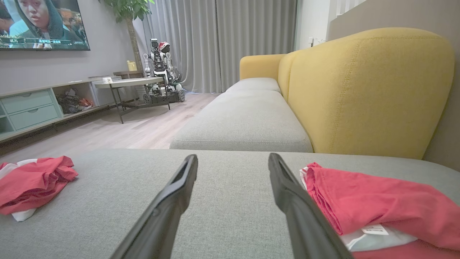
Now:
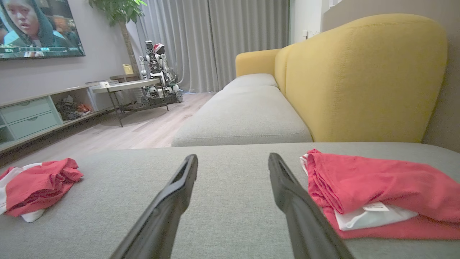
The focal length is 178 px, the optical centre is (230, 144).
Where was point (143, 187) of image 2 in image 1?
[138, 191]
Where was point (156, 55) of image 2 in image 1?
[161, 53]
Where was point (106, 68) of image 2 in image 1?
[110, 63]
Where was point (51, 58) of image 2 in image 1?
[55, 50]
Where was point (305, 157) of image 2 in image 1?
[305, 170]
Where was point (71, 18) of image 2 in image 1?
[78, 11]
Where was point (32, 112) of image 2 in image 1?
[33, 104]
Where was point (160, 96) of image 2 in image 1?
[162, 94]
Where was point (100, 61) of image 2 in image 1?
[105, 56]
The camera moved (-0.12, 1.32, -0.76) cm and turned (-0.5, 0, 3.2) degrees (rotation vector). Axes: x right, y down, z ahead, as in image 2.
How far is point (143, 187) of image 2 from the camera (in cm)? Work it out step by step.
Same point in image 1: (138, 191)
Lens distortion: small
Corrected for the turn = (138, 191) rotated by (0.5, 0, -3.2) degrees = (141, 194)
Disparity in y = 194 - 187 = 7 px, too small to triangulate
Depth by eye ≈ 35.0 cm
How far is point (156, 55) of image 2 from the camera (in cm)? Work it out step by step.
Same point in image 1: (161, 53)
Lens distortion: small
Corrected for the turn = (161, 53) rotated by (0.5, 0, -3.2) degrees = (156, 55)
Disparity in x = 156 - 156 = 0 px, too small to triangulate
Depth by eye ≈ 278.4 cm
